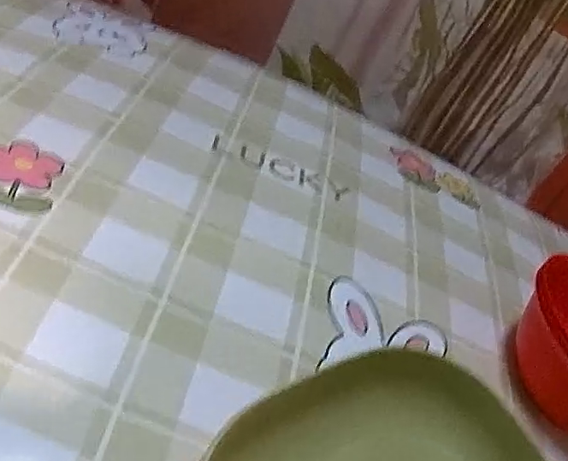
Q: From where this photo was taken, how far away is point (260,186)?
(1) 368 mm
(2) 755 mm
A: 1
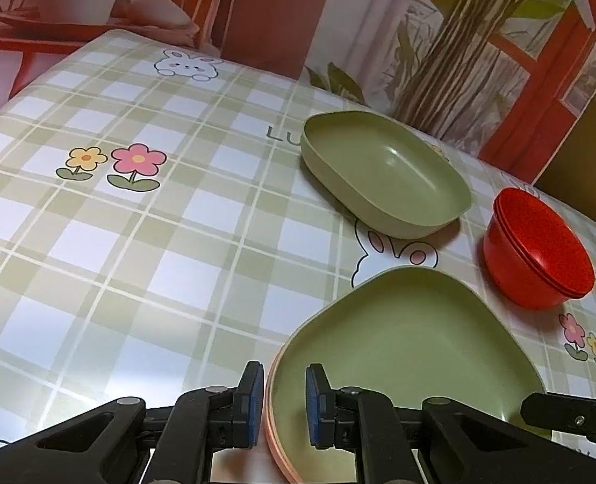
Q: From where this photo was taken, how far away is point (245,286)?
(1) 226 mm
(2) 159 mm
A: 1
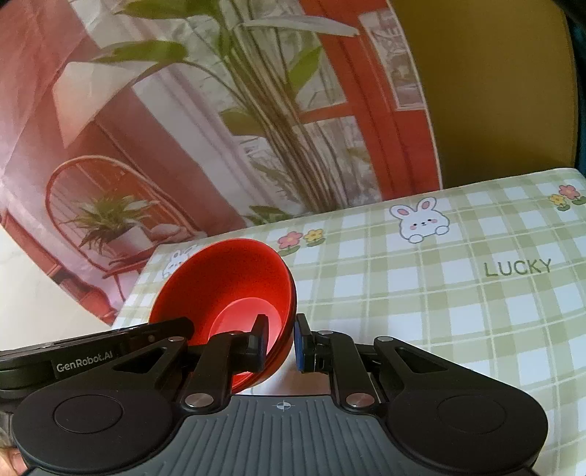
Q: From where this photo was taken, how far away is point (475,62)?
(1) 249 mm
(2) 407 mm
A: 1
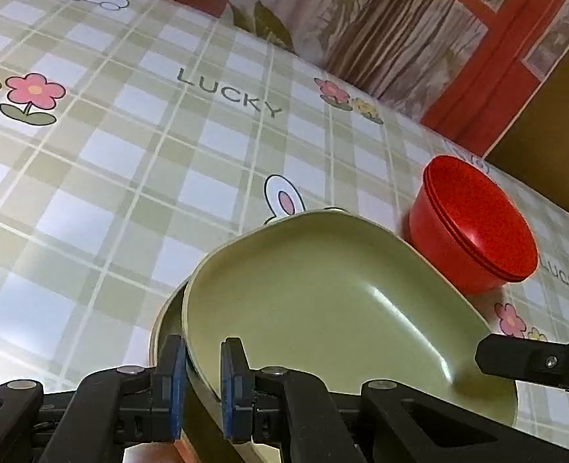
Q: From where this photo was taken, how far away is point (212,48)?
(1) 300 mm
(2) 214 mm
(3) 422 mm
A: 3
